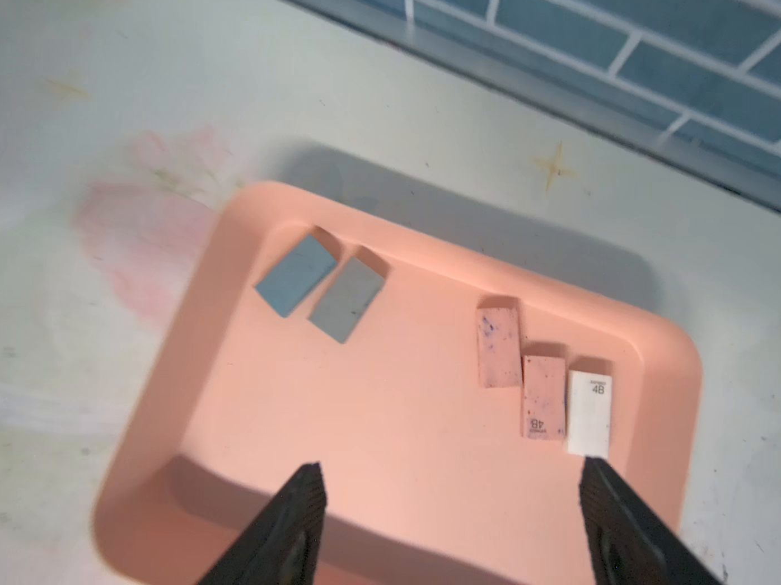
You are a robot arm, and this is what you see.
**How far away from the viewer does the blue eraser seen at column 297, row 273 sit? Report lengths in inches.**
9.4 inches

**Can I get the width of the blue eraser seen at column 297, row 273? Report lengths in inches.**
1.0 inches

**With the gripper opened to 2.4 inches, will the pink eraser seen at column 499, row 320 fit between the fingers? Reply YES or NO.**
YES

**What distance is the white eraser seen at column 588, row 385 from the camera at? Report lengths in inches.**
9.5 inches

